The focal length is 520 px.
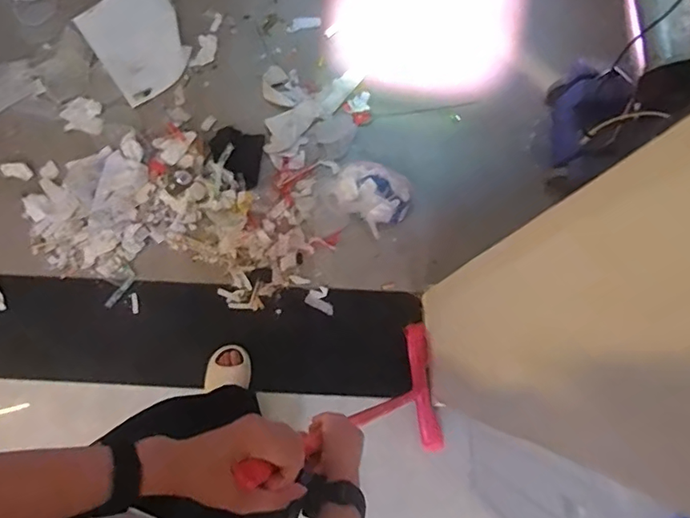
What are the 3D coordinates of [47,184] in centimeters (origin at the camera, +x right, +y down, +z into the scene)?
(-91.4, -22.8, 152.5)

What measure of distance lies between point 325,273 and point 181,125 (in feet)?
2.145

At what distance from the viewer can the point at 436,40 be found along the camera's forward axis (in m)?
1.678

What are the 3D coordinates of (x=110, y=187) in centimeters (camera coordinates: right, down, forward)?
(-70.8, -21.7, 151.4)

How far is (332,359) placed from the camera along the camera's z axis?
1.450 meters

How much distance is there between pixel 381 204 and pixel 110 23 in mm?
1068

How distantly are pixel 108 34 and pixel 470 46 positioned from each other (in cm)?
116.6

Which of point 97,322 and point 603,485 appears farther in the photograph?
point 97,322

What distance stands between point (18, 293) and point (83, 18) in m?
0.903

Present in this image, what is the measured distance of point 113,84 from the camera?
161.8 cm

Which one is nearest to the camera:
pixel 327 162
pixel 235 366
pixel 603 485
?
pixel 603 485

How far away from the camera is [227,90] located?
163.1cm

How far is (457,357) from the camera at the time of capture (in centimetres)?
103.3

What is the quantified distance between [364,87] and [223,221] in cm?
61.7

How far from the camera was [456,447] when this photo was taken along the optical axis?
140.1cm

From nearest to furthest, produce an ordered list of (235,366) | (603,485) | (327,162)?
(603,485) < (235,366) < (327,162)

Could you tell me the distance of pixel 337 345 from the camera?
1461 mm

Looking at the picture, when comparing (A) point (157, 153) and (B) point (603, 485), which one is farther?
(A) point (157, 153)

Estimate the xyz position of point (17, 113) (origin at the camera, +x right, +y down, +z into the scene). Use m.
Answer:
(-1.061, -0.471, 1.599)

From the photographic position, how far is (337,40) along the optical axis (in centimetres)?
165.3

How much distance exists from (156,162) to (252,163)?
29.0 cm

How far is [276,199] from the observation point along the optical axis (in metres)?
1.545
